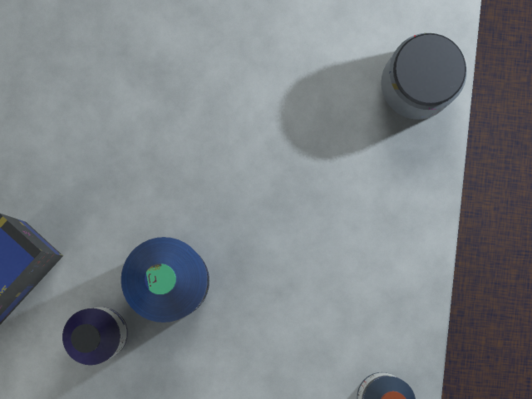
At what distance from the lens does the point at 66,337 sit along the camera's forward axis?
163.0 cm

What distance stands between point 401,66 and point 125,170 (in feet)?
1.17

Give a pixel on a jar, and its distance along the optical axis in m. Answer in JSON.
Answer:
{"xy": [424, 76], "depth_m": 1.687}

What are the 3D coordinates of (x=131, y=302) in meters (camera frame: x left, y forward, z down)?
(0.137, 1.547, 0.106)

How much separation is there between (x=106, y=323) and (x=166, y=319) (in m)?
0.11

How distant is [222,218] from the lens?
179.4cm

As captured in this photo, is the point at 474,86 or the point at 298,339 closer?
the point at 298,339

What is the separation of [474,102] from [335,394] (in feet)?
3.31

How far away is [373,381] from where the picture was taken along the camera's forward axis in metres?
1.70

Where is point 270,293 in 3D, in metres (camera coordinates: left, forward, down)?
(-0.005, 1.790, 0.112)

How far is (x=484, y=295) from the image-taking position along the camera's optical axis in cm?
264.6

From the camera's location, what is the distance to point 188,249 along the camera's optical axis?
155.1 centimetres

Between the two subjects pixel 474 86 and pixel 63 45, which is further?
pixel 474 86

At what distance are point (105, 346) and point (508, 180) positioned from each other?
1.21 metres

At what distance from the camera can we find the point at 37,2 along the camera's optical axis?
71.05 inches

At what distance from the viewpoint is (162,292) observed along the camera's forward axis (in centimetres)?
147.7

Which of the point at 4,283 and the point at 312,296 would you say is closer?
the point at 4,283

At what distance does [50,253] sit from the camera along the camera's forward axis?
166.2 centimetres
